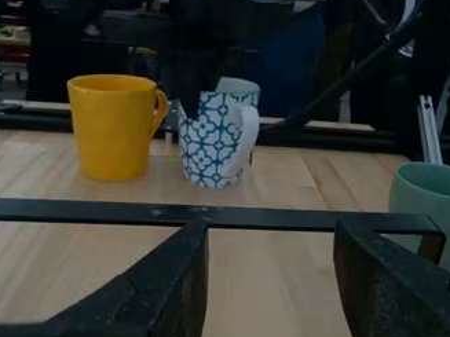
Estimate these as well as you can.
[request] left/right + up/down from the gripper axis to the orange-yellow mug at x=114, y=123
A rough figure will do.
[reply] 15 cm to the left; 6 cm down.
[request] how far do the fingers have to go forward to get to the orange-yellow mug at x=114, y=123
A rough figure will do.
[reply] 37 cm.
